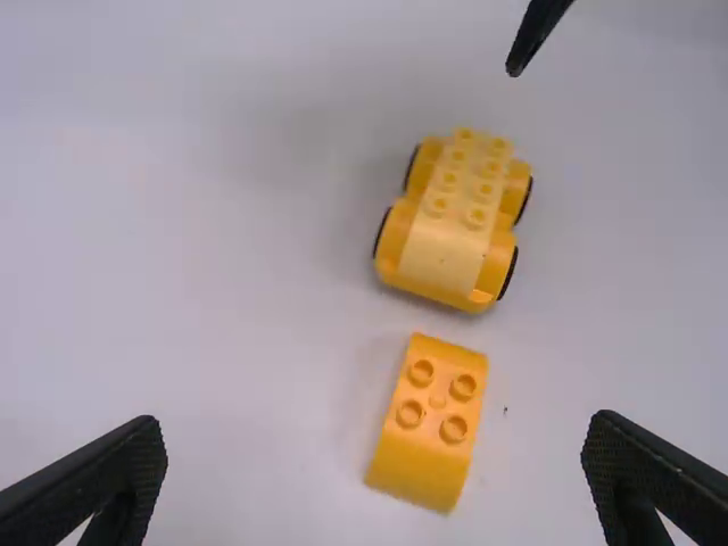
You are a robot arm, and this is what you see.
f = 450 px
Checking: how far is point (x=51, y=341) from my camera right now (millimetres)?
182 millimeters
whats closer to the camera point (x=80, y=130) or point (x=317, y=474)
Point (x=317, y=474)
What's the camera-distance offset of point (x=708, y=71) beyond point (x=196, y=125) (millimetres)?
75 millimeters
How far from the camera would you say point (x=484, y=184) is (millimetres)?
191 millimeters
